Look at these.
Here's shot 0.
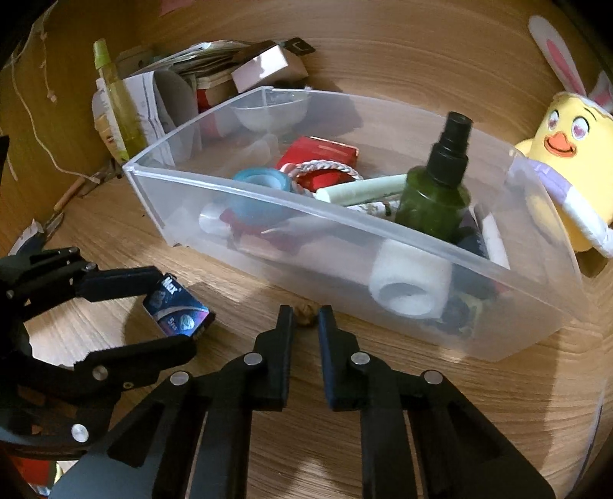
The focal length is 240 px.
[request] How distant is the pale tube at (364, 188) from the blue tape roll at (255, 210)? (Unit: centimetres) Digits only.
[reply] 9.3
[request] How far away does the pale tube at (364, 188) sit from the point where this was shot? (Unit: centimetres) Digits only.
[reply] 15.5
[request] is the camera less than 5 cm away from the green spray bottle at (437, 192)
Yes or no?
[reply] no
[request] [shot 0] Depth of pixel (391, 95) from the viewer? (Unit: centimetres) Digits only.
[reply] 24.1
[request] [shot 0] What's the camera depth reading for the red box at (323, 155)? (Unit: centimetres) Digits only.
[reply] 18.5
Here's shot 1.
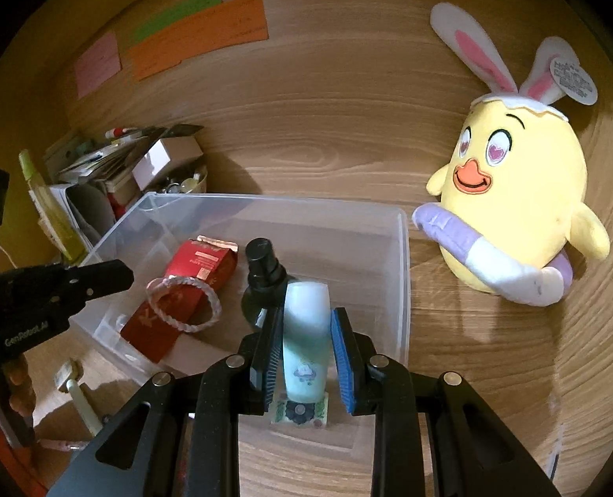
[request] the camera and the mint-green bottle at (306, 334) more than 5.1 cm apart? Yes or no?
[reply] yes
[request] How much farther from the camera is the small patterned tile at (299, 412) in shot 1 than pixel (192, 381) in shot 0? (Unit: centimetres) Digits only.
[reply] 6.0
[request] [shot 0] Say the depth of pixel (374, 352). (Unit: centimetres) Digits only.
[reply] 11.5
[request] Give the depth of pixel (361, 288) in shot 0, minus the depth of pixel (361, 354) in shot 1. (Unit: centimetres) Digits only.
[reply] 2.1
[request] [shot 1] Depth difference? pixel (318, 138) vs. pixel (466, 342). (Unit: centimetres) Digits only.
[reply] 10.8
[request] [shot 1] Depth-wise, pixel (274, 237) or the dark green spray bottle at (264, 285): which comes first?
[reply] dark green spray bottle at (264, 285)
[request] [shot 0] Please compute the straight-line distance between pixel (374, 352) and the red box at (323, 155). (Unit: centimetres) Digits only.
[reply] 15.4
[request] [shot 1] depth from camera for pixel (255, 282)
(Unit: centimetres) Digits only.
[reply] 12.3
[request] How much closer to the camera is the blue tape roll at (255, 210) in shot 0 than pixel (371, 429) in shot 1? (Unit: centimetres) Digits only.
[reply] 3.3
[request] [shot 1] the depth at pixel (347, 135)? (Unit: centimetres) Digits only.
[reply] 25.5
